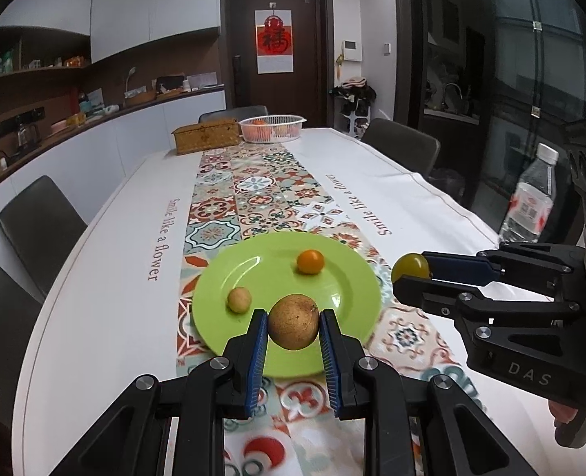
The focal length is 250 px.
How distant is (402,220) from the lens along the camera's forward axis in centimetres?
43.1

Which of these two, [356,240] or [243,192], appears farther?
[243,192]

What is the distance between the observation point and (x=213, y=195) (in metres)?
0.532

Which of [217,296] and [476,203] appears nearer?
[217,296]

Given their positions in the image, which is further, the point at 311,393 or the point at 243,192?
the point at 243,192

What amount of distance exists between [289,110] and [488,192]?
182.2 centimetres

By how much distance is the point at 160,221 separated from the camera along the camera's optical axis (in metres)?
0.457

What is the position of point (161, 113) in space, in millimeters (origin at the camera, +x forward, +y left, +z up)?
(1474, 947, 915)

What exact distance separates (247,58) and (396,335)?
92.40 inches

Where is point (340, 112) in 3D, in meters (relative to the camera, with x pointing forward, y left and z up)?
(2.024, -0.420, 1.132)

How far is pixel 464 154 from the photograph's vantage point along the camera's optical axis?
1.978 meters

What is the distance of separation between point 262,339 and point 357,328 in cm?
16.1

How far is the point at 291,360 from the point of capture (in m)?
0.211

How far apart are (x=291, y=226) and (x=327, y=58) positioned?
213.8cm

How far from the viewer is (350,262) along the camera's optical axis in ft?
1.032

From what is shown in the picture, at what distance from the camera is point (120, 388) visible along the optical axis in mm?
184

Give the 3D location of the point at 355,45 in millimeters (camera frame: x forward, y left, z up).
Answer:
(1733, -555, 1756)

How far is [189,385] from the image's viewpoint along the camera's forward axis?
0.062m

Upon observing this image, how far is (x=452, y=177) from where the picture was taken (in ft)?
6.195

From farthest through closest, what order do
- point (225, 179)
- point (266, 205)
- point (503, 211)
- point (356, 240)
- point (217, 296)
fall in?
1. point (503, 211)
2. point (225, 179)
3. point (266, 205)
4. point (356, 240)
5. point (217, 296)

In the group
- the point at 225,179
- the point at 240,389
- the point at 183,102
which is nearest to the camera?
the point at 240,389

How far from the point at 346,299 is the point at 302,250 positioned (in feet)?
0.318

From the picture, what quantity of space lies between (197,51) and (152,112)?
0.627 metres
